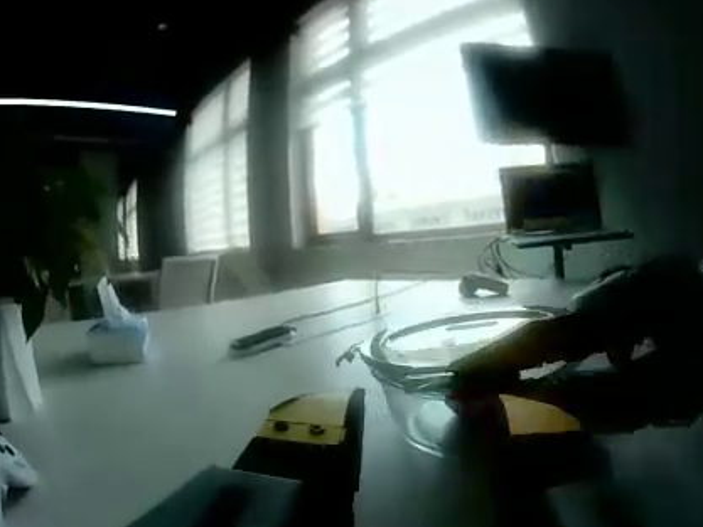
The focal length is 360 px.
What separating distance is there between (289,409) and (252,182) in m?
2.996

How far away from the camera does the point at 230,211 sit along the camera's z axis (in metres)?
3.378

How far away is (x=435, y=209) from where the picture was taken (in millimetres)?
1808

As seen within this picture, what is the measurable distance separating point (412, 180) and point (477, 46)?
975 mm

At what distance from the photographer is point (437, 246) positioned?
1710mm

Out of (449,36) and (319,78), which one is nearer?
(449,36)

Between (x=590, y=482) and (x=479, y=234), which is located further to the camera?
(x=479, y=234)

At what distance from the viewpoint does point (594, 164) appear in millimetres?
1079

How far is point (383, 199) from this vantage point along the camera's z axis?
2.050m

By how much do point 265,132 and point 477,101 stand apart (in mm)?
2150

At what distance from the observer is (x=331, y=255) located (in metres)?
2.240

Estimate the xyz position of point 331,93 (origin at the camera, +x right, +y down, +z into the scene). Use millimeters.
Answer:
(-172, -1148, 2250)

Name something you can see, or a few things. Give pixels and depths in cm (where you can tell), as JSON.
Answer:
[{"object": "lid", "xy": [445, 330], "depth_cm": 32.5}, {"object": "glass container", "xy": [403, 398]}, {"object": "table", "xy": [171, 408], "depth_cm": 32.7}]

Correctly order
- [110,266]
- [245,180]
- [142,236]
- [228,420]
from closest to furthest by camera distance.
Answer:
[228,420] < [245,180] < [110,266] < [142,236]

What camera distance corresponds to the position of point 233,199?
3326mm

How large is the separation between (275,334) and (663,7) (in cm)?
173.0

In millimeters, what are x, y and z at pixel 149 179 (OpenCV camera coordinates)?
(-3362, -1279, 5065)

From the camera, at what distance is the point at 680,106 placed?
0.772 m
